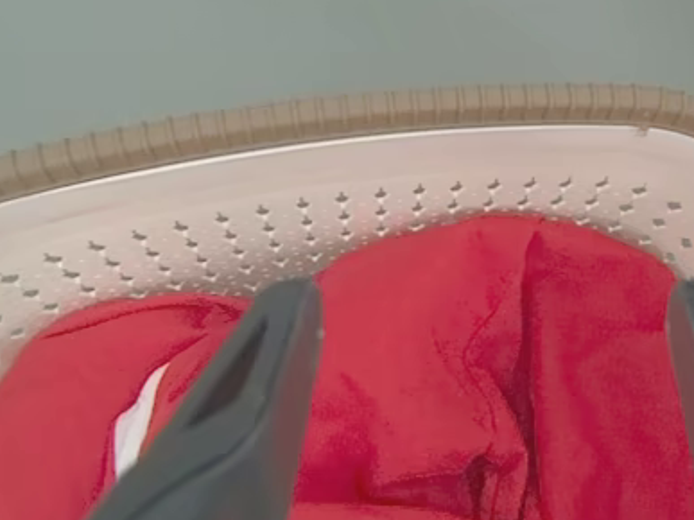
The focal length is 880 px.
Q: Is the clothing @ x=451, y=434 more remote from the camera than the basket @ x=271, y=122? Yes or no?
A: yes
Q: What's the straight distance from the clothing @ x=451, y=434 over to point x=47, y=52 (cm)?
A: 25.2
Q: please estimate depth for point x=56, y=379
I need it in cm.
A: 30.1
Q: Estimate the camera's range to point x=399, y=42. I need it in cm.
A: 41.6
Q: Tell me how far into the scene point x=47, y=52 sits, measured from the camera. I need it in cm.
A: 41.1
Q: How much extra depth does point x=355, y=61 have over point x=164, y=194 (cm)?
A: 15.2
